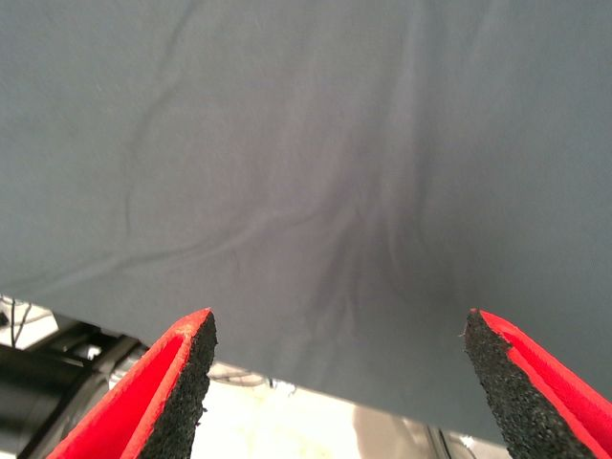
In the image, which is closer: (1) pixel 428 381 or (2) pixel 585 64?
(2) pixel 585 64

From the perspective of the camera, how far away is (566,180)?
22.5cm

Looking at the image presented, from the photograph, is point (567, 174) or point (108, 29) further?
point (567, 174)

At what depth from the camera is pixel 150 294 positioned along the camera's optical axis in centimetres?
26.1

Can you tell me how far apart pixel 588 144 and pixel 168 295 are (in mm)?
287

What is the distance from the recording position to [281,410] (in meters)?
1.517

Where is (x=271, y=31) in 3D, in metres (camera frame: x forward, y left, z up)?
(0.204, 0.021, 0.114)

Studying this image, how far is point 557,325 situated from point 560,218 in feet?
0.260

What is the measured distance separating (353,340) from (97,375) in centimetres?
44.8

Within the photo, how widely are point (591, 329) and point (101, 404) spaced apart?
1.006 feet

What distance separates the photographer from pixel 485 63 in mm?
206

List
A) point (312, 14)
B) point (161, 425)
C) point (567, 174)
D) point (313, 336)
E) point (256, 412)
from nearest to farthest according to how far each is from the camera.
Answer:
point (161, 425)
point (312, 14)
point (567, 174)
point (313, 336)
point (256, 412)

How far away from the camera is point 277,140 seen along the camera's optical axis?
223mm

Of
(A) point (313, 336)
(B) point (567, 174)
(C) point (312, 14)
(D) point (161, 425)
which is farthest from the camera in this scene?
(A) point (313, 336)

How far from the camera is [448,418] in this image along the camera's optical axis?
28.7cm

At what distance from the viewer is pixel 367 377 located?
0.278 meters

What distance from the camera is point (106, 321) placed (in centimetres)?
26.9

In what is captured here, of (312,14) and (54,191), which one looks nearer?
(312,14)

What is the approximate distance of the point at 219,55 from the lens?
208 mm

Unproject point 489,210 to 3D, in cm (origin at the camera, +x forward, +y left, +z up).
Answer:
(23.3, -11.5, 1.6)

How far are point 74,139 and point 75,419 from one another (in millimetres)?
424

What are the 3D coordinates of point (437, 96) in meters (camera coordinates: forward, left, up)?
(0.213, -0.075, 0.082)

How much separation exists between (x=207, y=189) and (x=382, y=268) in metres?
0.126
